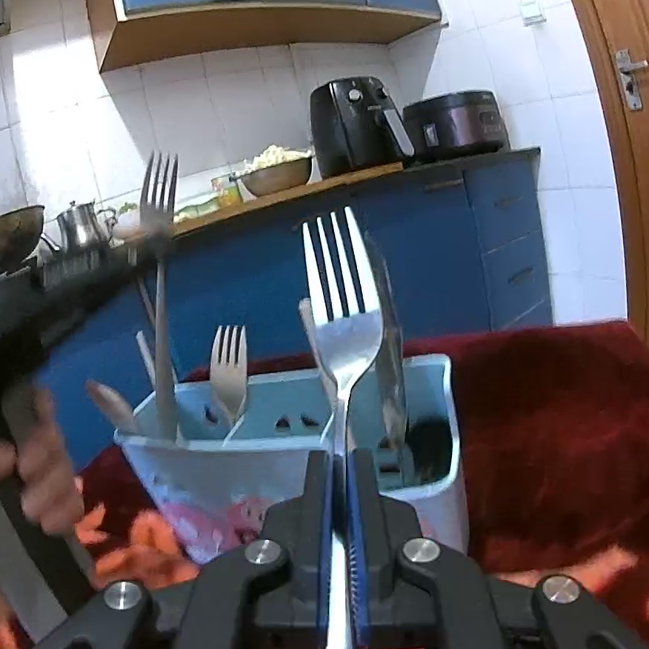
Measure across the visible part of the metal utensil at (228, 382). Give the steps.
True size ~ 5.9 cm
Edge pixels: (228, 326), (228, 421)
Apparent size = 421 - 326 = 95 px
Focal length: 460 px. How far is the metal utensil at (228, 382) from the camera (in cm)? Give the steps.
Distance = focal length * true size / apparent size = 460 * 5.9 / 95 = 28.6 cm
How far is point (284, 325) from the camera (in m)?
0.860
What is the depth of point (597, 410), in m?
0.300
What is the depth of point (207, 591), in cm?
6.6
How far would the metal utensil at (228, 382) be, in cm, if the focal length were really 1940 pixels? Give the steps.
Distance = focal length * true size / apparent size = 1940 * 5.9 / 95 = 120.5 cm
